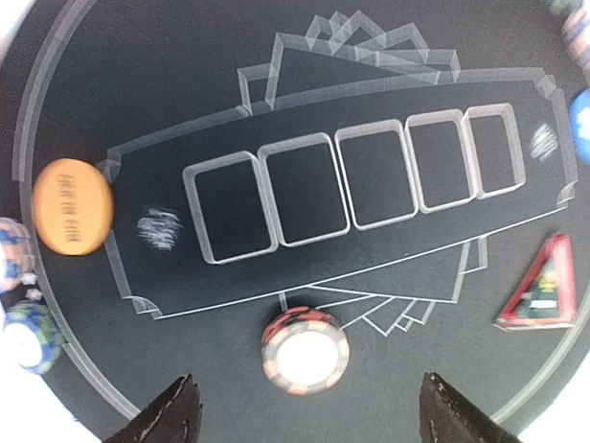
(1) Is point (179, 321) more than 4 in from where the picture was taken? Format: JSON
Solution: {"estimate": true}
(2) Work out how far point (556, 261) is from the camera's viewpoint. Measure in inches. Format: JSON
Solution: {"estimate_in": 6.1}
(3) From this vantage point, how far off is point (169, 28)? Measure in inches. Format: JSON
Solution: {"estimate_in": 5.4}
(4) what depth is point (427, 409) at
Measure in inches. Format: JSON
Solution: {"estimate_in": 3.2}
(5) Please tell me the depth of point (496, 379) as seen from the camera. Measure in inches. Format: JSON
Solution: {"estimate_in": 6.6}
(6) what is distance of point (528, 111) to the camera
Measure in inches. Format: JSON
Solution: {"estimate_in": 5.9}
